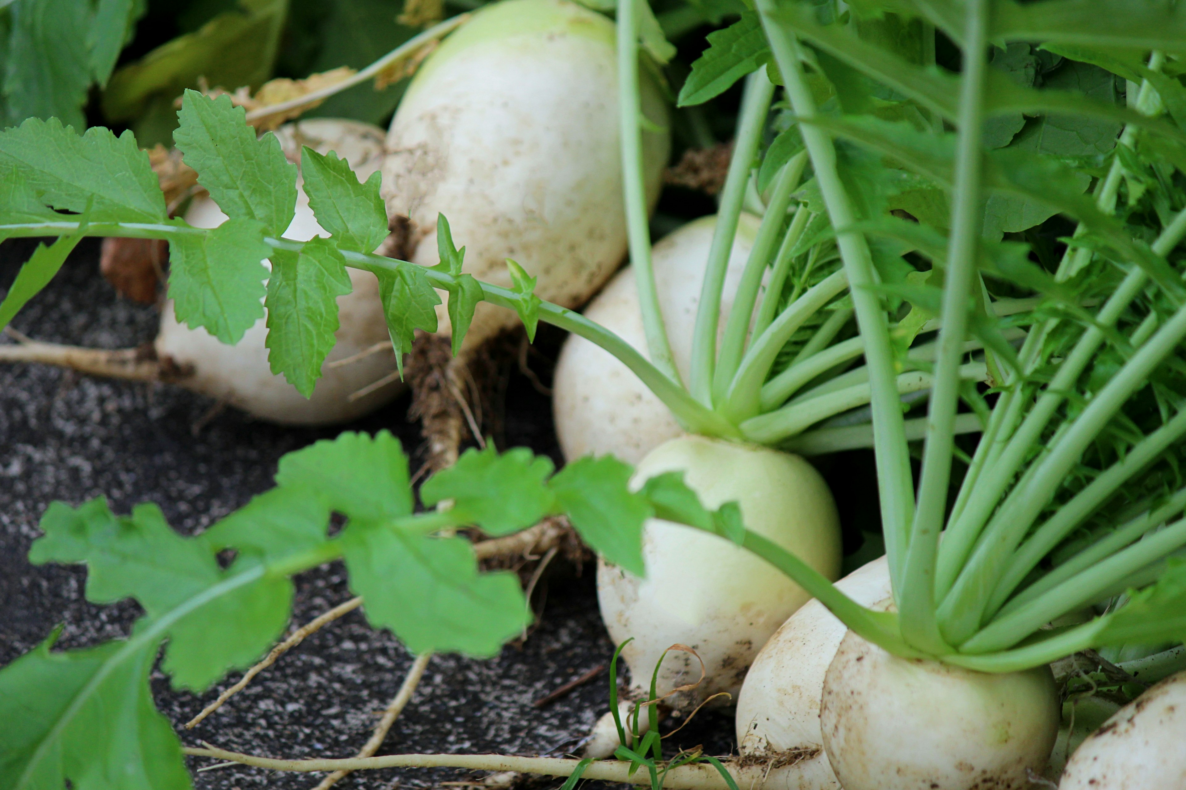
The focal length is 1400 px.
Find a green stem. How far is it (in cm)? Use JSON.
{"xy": [727, 234], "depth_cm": 40.6}
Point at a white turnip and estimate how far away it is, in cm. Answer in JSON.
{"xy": [605, 380], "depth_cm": 44.9}
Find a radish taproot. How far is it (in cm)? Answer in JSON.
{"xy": [717, 569], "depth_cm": 38.4}
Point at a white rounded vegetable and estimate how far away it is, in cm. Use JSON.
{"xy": [250, 353], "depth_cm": 48.9}
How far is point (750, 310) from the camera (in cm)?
40.4
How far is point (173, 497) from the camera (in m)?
0.486
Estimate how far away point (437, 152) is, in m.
0.470
